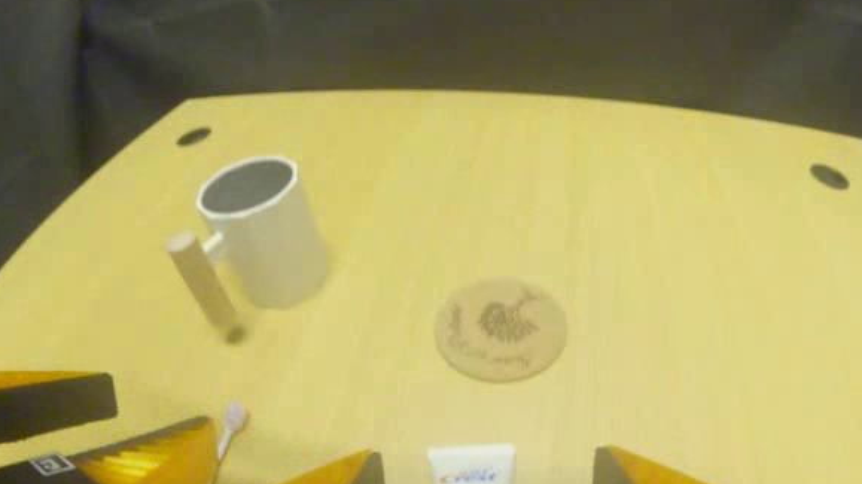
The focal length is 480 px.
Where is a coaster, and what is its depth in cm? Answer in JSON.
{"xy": [502, 319], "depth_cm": 34.4}
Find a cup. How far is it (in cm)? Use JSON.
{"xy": [277, 242], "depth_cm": 31.8}
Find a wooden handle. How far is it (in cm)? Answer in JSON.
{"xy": [185, 249], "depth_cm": 26.3}
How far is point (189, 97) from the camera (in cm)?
85.0
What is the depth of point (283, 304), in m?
0.352
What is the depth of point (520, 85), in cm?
70.9
